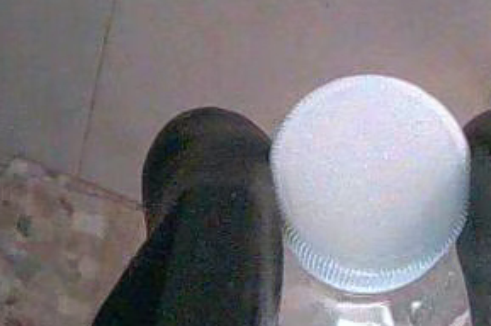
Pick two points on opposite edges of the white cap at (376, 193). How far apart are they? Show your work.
Real span ≈ 2.8 cm
Opposite edges: (351, 76), (397, 285)
Apparent span = √((397 − 351)² + (285 − 76)²) = 214 px
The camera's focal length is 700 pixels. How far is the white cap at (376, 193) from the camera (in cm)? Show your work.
Depth = focal length × real span ÷ apparent span = 700 × 2.8 ÷ 214 = 9.2 cm
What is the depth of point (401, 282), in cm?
9.0
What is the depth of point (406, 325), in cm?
10.5
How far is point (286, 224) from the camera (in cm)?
8.9
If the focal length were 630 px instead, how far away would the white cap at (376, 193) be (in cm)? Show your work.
Depth = focal length × real span ÷ apparent span = 630 × 2.8 ÷ 214 = 8.2 cm
